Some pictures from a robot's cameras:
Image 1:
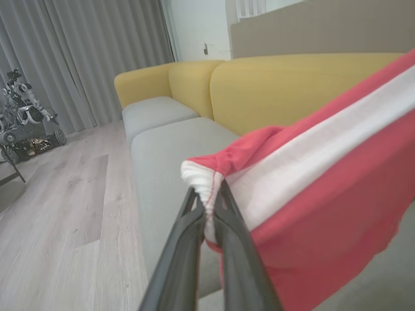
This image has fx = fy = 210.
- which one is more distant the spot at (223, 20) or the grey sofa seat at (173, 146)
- the spot at (223, 20)
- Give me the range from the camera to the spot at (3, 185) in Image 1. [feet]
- about 6.2ft
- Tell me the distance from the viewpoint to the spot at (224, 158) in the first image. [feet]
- about 0.3ft
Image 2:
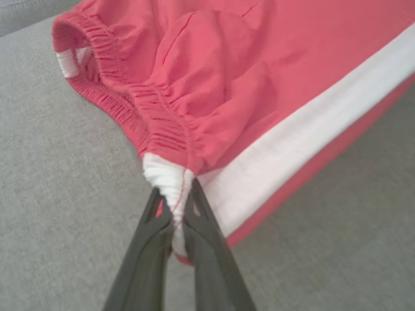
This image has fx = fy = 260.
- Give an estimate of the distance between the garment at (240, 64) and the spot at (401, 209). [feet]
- about 0.5ft
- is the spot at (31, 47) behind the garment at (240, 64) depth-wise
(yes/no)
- yes
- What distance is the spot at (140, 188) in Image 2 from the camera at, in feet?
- about 0.5ft
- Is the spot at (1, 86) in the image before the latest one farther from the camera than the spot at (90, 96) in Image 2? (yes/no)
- yes
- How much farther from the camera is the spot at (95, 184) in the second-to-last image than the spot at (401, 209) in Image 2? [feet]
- 4.7ft
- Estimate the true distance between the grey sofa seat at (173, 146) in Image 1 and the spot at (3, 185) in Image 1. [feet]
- about 6.5ft
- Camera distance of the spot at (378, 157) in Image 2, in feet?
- about 0.6ft
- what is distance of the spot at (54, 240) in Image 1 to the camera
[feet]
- about 3.7ft
